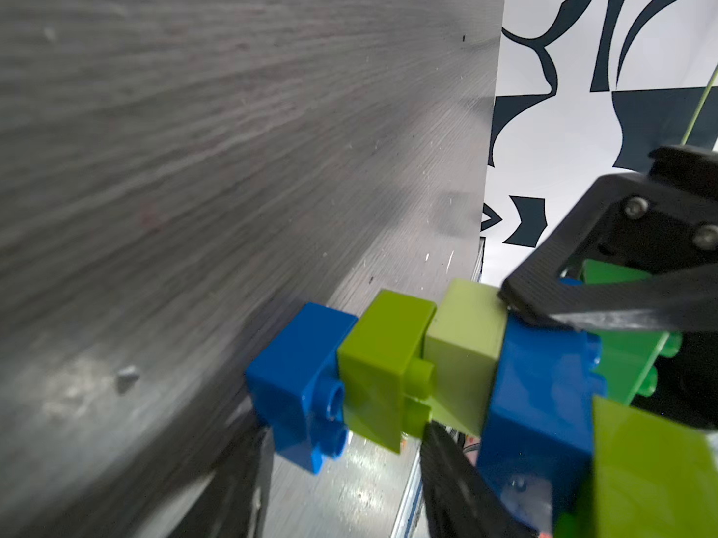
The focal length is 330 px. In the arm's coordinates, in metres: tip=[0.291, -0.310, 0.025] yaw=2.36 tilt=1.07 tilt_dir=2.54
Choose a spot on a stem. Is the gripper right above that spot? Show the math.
Stem: pixel (378, 363)
Going straight down, the gripper lands at: (334, 447)
Error right in the picture ≈ -0.002 m
Error up in the picture ≈ 0.032 m
Picture right, in the arm's axes = (cos(yaw), sin(yaw)) = (cos(2.36), sin(2.36)) = (-0.710, 0.704)
Picture up, in the arm's axes = (-sin(yaw), cos(yaw)) = (-0.704, -0.710)
Move = error right × picture right + error up × picture up = -0.002 × (-0.710, 0.704) + 0.032 × (-0.704, -0.710) = (-0.021, -0.024) m
New position = tip + move = (0.291, -0.310) + (-0.021, -0.024) = (0.270, -0.334) m
Distance to move = √((-0.021)² + (-0.024)²) = 0.032 m
Lined up (within 0.02 m)? 0.032 ≥ 0.02, so no
